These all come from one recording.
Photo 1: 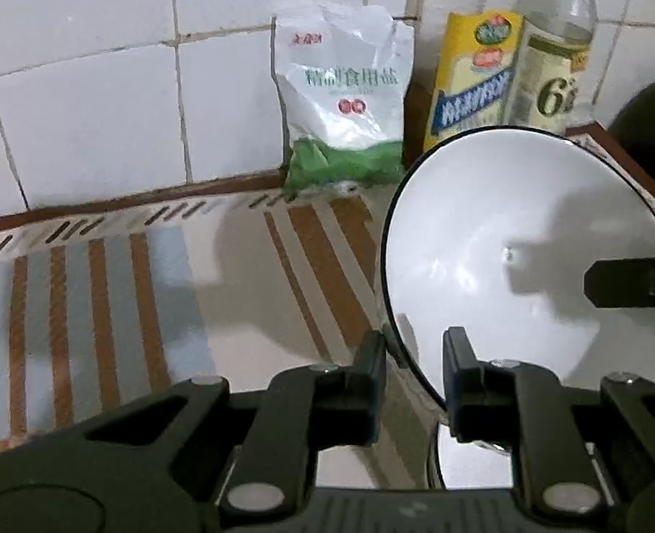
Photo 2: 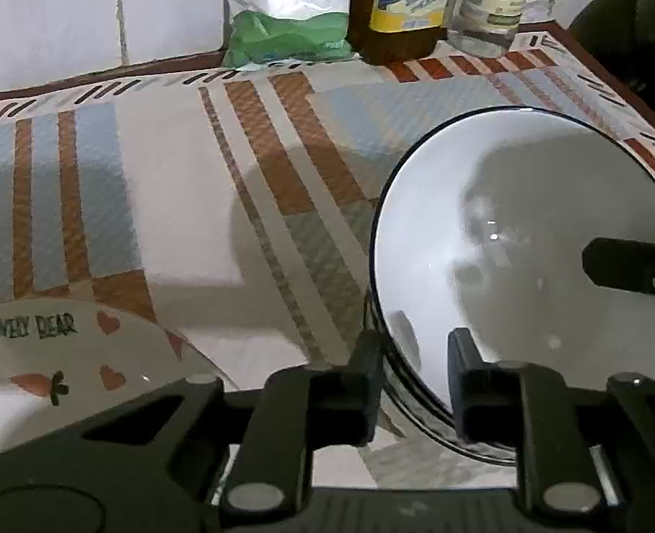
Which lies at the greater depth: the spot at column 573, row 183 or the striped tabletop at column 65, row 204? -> The striped tabletop at column 65, row 204
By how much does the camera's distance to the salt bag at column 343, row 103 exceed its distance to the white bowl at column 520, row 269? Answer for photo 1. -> 8.2 inches
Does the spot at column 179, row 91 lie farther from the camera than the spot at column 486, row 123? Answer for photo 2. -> Yes
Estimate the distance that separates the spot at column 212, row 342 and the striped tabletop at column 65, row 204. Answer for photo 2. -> 5.3 inches
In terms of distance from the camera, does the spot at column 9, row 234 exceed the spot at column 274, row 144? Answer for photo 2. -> No
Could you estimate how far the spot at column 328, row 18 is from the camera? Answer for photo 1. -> 15.2 inches
